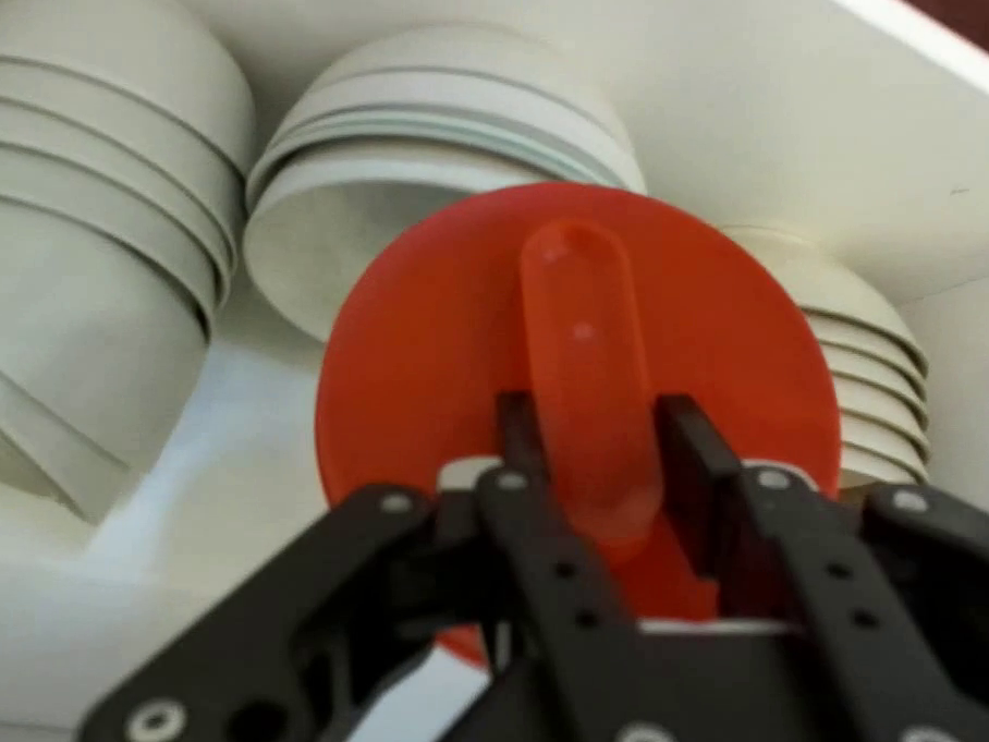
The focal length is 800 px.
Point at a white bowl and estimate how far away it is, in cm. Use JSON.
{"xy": [97, 25], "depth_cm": 31.5}
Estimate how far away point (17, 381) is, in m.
0.263
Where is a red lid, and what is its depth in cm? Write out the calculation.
Pixel: (562, 292)
Edges: (348, 297), (835, 478)
Apparent size = √((835 - 348)² + (478 - 297)²) = 520 px
True size ≈ 11.2 cm
Depth = focal length · true size / apparent size = 800 · 11.2 / 520 = 17.2 cm
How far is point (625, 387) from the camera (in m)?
0.161
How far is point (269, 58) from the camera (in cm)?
37.3
